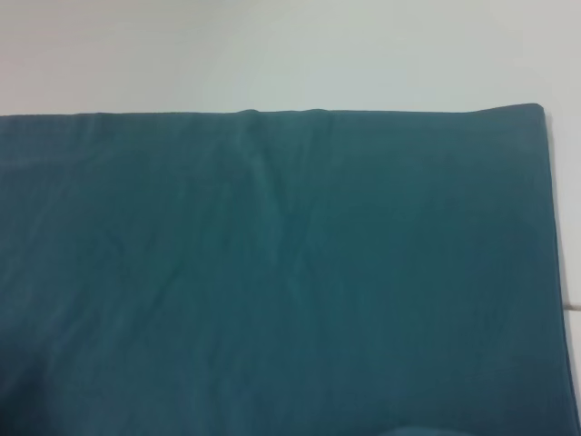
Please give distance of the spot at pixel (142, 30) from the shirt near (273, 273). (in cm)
About 35.1 centimetres.
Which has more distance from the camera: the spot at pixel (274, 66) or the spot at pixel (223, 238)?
The spot at pixel (274, 66).
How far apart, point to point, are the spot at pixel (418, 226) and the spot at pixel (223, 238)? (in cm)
About 12.6 centimetres.
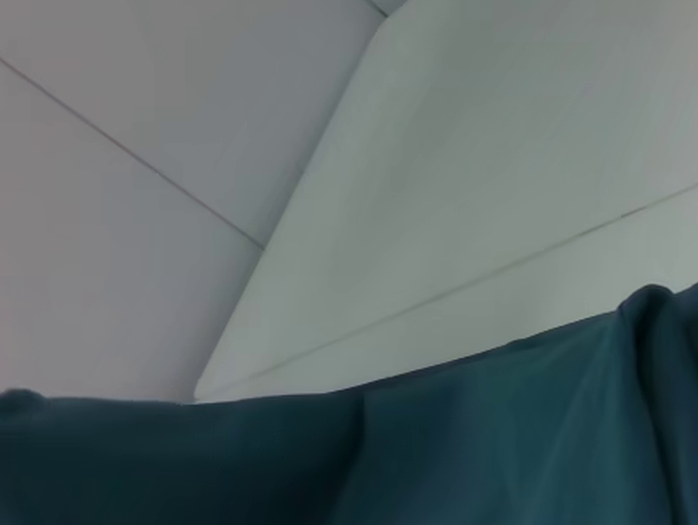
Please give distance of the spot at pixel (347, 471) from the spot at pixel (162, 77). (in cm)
About 68.8 centimetres.
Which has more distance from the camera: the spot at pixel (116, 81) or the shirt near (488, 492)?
The spot at pixel (116, 81).
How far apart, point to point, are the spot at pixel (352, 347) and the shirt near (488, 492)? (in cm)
About 27.9 centimetres.
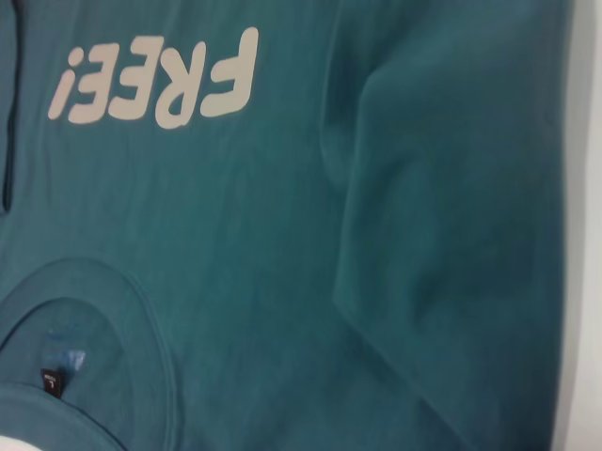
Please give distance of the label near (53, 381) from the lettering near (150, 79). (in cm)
About 18.0 centimetres.
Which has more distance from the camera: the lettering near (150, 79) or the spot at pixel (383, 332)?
The lettering near (150, 79).
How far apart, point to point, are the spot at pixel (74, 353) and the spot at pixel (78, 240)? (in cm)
About 6.6 centimetres.
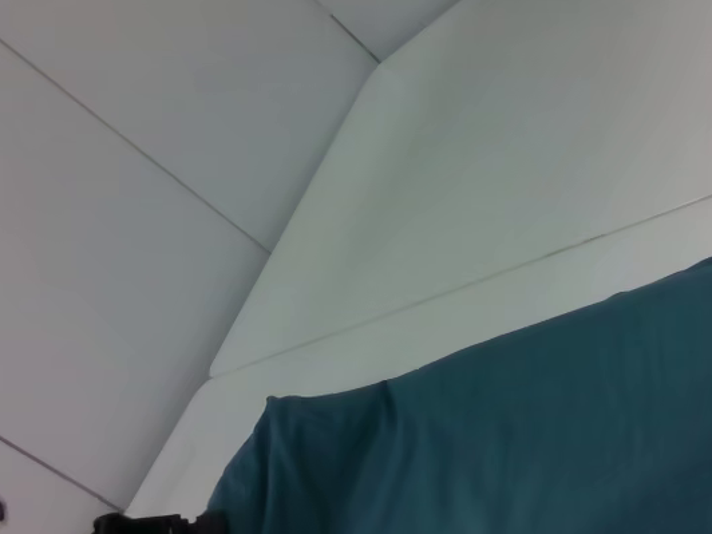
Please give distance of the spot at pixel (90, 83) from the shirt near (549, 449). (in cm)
About 79.9 centimetres.
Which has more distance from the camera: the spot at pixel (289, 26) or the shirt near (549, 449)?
The spot at pixel (289, 26).
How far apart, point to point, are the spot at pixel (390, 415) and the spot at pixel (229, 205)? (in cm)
About 58.6 centimetres.
